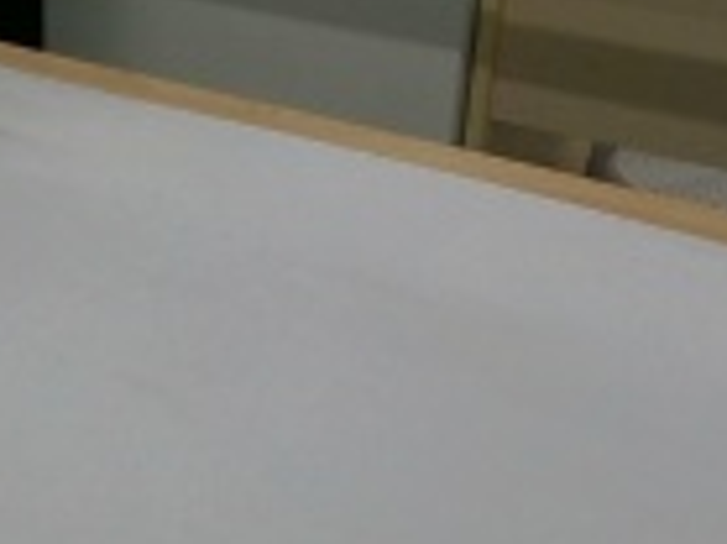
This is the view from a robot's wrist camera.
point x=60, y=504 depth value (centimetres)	26
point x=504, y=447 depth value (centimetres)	31
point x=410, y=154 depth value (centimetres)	58
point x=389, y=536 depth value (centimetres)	26
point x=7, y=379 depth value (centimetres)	31
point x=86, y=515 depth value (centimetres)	26
